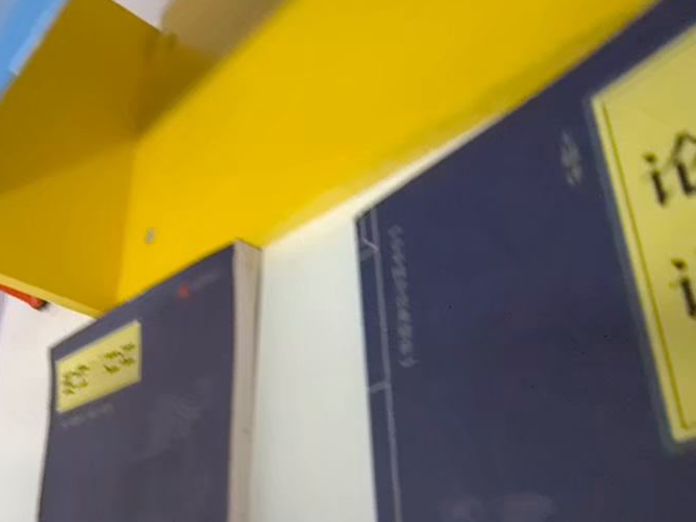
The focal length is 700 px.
If I'm looking through this camera, how far away is point <50, 85>? Reply in plain English.
The depth of point <50, 85> is 0.405 meters.
How far does point <262, 78> lie from the point of view of this shot? Reply in plain English.
In this image, the depth of point <262, 78> is roughly 0.354 meters.
How far does the camera sit from point <416, 267>? Reply in plain English.
The photo places point <416, 267> at a depth of 0.241 meters.
What's the 3D distance point <194, 485> to point <262, 78>? Reply in plain English.
The real-world distance between point <194, 485> and point <262, 78> is approximately 0.183 meters.
does point <425, 32> sit further than 0.1 meters away from the lens
Yes or no?
yes
